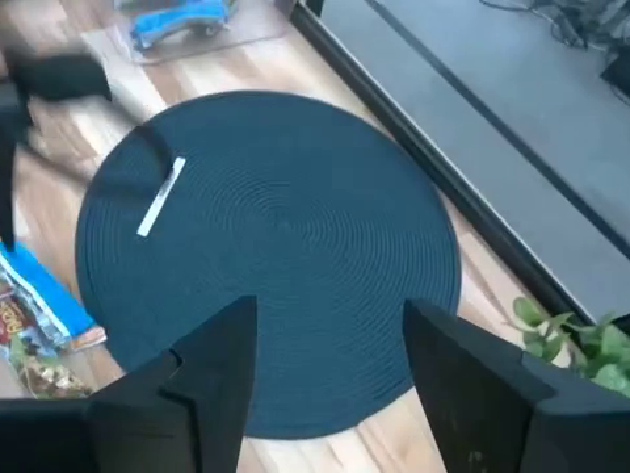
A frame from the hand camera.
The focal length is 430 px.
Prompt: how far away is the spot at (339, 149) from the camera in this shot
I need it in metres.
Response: 0.502 m

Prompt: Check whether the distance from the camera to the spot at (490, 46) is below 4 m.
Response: Yes

